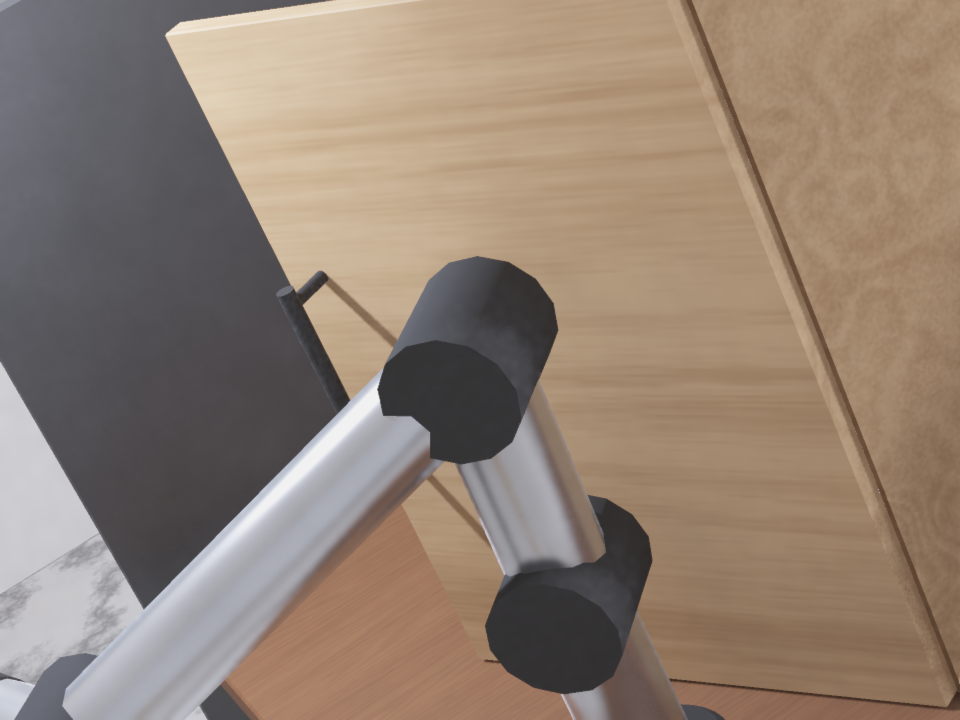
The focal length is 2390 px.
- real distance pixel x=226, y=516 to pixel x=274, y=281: 0.18 metres.
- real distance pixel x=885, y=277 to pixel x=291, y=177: 0.34 metres.
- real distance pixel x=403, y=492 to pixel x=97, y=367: 0.55 metres.
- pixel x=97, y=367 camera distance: 1.69 metres.
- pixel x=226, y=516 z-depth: 1.76 metres.
